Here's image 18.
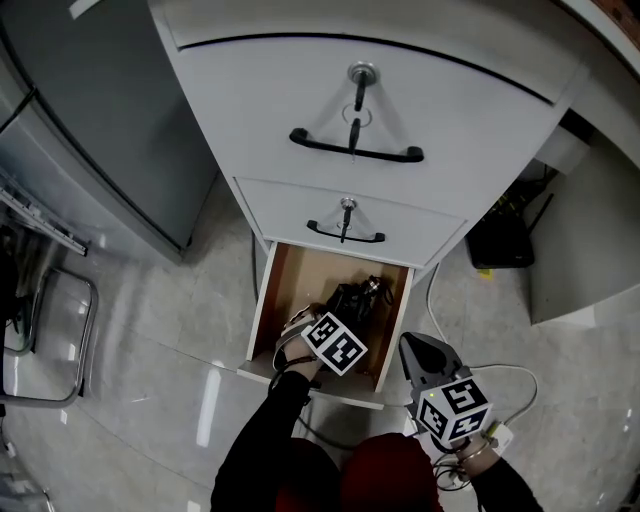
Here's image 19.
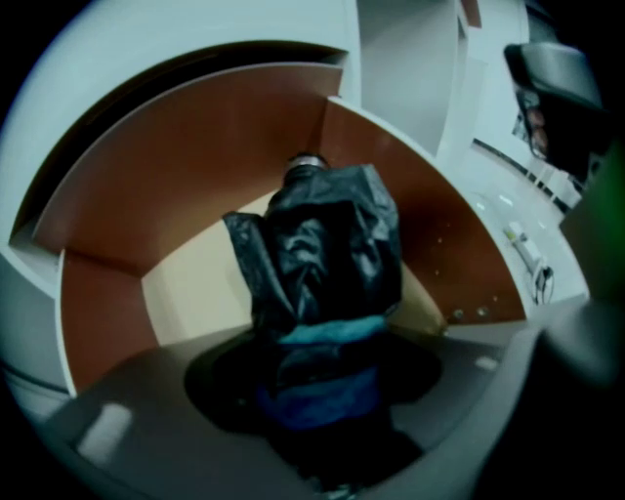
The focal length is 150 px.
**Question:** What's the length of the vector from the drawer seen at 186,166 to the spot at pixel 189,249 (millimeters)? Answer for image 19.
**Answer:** 87

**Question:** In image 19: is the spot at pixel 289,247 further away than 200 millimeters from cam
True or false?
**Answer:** False.

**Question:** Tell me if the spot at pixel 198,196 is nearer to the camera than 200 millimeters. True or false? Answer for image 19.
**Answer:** True.

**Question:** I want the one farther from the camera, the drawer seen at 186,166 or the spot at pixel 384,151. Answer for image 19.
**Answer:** spot at pixel 384,151

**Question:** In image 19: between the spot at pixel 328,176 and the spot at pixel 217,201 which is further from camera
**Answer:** spot at pixel 217,201

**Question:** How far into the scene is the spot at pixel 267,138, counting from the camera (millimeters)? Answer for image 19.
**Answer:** 110

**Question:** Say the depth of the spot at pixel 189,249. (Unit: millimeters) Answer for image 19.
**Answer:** 130

